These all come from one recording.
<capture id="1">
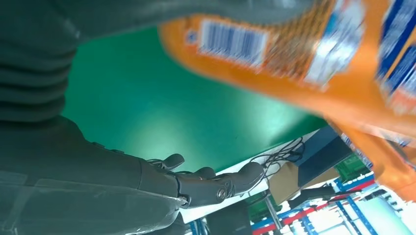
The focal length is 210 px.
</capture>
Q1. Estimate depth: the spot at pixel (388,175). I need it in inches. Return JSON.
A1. {"answer_in": 18.0}

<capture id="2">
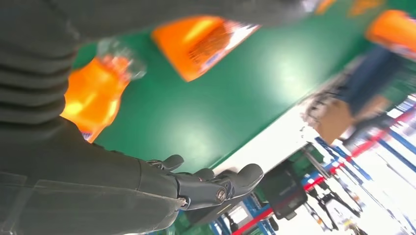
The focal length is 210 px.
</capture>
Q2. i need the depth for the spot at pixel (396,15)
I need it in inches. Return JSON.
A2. {"answer_in": 23.4}

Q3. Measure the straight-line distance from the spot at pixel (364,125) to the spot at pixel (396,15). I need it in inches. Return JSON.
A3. {"answer_in": 17.5}

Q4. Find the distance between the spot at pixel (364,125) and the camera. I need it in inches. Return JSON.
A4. {"answer_in": 34.5}

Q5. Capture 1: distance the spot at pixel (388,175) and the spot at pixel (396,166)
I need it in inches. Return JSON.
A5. {"answer_in": 1.0}

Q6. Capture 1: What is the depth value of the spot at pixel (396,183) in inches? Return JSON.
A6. {"answer_in": 17.8}

